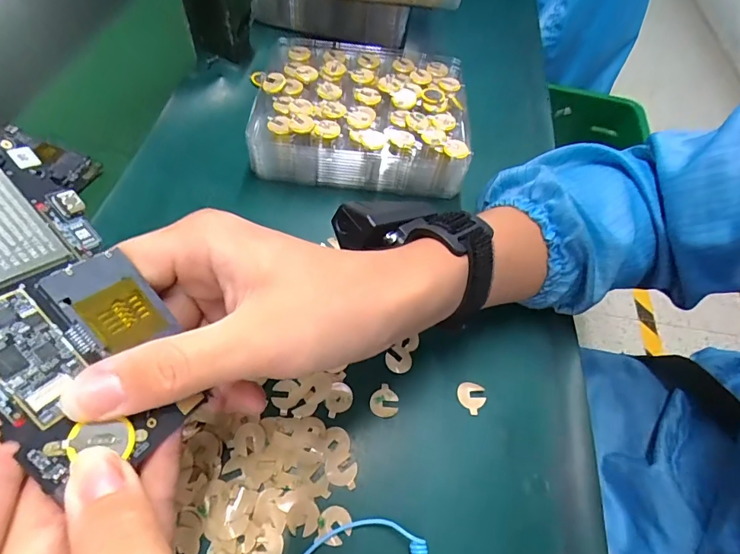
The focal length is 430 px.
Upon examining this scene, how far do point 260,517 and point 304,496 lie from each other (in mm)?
24

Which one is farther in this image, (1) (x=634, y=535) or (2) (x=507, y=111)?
(2) (x=507, y=111)

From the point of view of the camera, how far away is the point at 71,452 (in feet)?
0.454

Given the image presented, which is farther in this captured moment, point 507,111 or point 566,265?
point 507,111

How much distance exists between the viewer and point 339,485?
236mm

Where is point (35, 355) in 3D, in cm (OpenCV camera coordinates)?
(-11.1, 2.6, 14.4)

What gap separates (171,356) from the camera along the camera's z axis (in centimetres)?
14.7

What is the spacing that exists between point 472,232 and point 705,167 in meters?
0.163

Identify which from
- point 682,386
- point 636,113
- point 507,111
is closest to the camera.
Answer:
point 682,386

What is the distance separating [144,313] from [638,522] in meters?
0.403

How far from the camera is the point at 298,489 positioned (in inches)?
9.02

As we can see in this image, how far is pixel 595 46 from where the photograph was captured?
0.905 meters

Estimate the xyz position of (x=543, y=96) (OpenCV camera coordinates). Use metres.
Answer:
(0.342, -0.357, 0.853)

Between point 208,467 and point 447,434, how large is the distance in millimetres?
135

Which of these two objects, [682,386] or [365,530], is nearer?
[365,530]

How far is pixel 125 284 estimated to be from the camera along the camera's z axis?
17.0 cm

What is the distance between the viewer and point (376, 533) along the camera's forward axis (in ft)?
0.738

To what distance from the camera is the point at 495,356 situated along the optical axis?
286mm

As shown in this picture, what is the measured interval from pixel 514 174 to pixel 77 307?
0.254 meters

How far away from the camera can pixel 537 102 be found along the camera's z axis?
874 millimetres

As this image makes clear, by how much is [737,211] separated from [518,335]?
5.72 inches

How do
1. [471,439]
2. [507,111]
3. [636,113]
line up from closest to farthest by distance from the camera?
[471,439] → [636,113] → [507,111]

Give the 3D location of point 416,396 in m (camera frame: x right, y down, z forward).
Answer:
(0.029, 0.074, 0.268)
